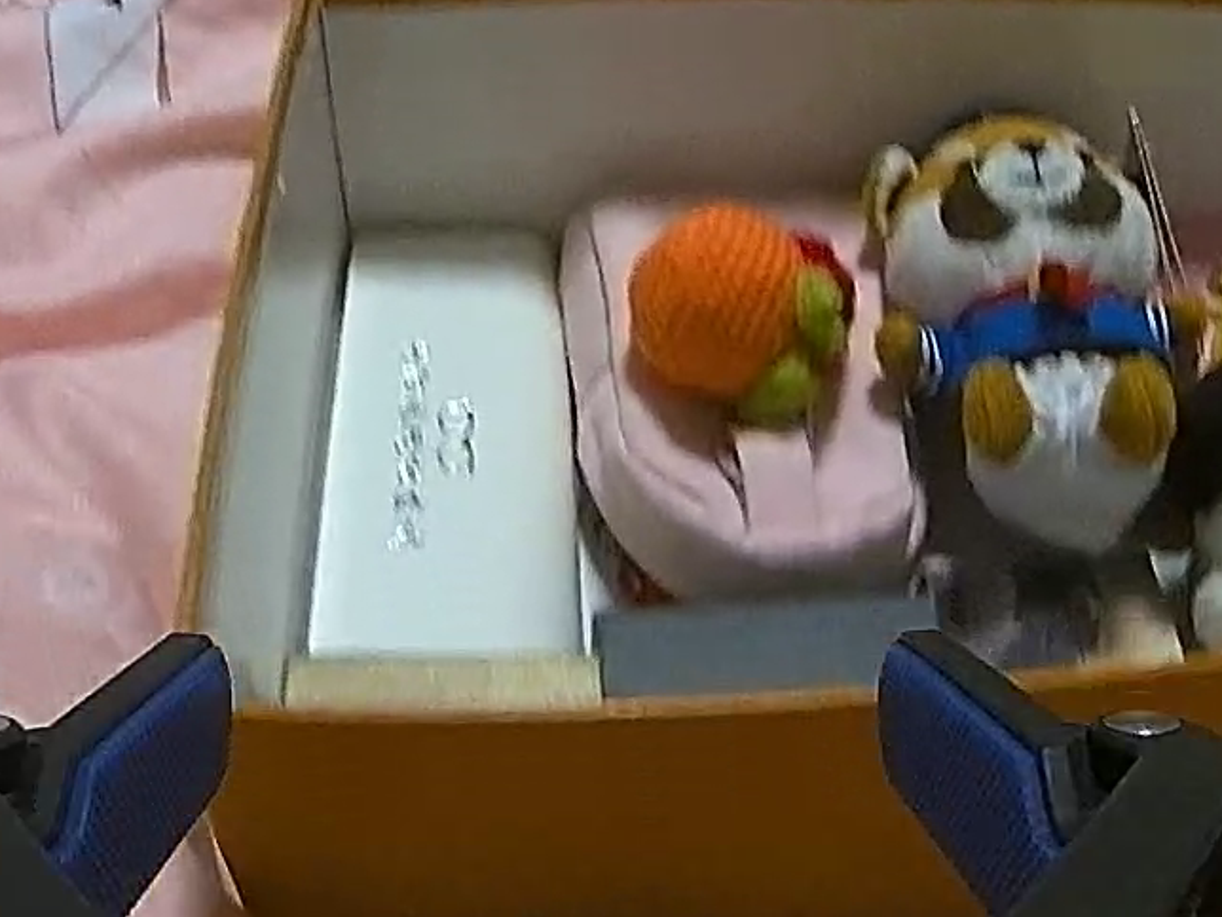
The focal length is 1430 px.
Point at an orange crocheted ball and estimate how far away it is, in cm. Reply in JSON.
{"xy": [712, 281], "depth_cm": 30.2}
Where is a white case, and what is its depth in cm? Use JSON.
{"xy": [448, 530], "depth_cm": 30.5}
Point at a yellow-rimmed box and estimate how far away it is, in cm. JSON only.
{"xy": [522, 847], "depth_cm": 19.4}
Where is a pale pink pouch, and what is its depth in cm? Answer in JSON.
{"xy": [712, 505], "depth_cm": 30.0}
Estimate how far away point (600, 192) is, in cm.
37.4
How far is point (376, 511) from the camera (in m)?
0.308
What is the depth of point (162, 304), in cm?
37.6
